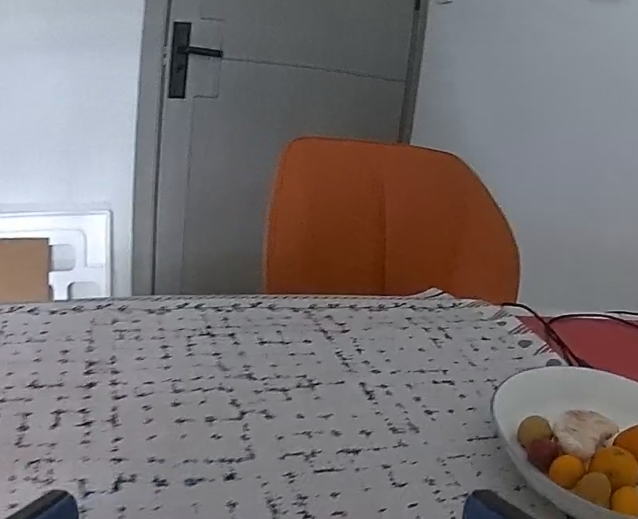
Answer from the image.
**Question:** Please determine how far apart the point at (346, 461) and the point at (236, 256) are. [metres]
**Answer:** 1.53 m

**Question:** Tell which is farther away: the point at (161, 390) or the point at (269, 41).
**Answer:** the point at (269, 41)

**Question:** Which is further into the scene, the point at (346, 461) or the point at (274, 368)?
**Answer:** the point at (274, 368)

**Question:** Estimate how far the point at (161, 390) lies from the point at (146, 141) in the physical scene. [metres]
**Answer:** 1.39 m

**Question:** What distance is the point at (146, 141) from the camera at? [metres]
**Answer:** 1.68 m

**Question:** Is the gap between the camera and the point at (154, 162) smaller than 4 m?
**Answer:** yes

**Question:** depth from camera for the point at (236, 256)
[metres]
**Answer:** 1.87 m

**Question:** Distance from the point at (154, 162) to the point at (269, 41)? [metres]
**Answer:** 0.51 m

